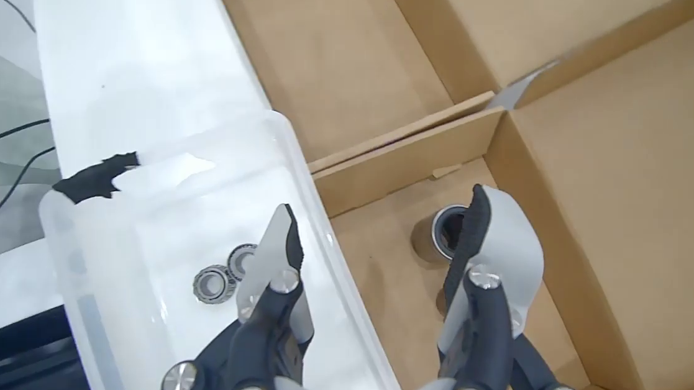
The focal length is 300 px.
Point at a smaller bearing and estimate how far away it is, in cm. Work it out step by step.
Location: (214, 283)
Edge pixels: (196, 296), (231, 274)
Size in the image = √((231 - 196)² + (296 - 274)²) = 41 px
Real size ≈ 3.7 cm
Depth = focal length × real size / size in the image = 300 × 3.7 / 41 = 27.1 cm
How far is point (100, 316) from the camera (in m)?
0.277
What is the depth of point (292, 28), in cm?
35.0
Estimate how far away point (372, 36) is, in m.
0.360
